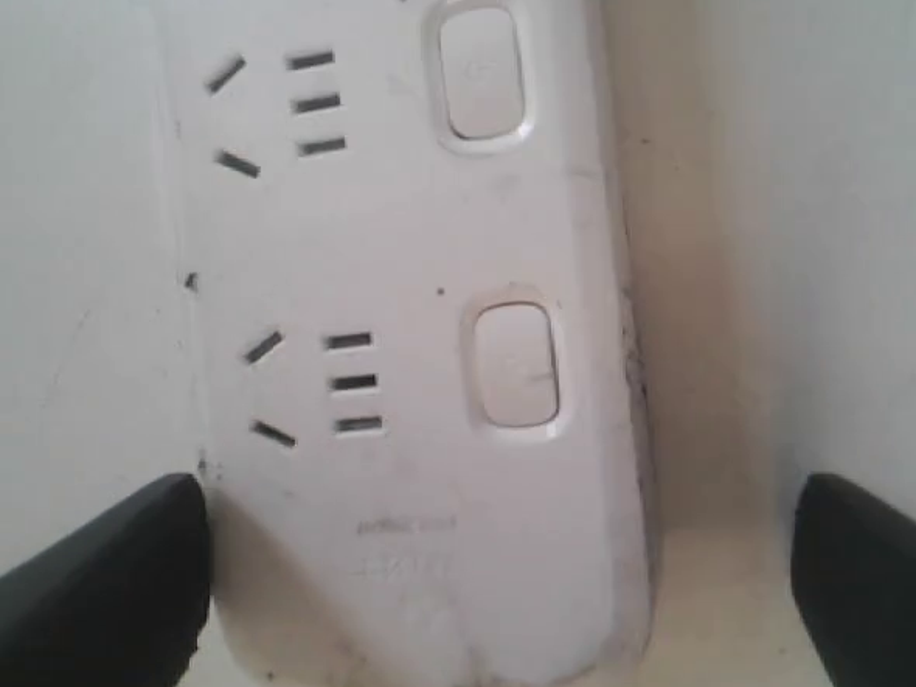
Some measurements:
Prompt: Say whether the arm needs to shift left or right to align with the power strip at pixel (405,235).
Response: Left.

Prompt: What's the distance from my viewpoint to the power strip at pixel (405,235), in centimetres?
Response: 10.7 centimeters.

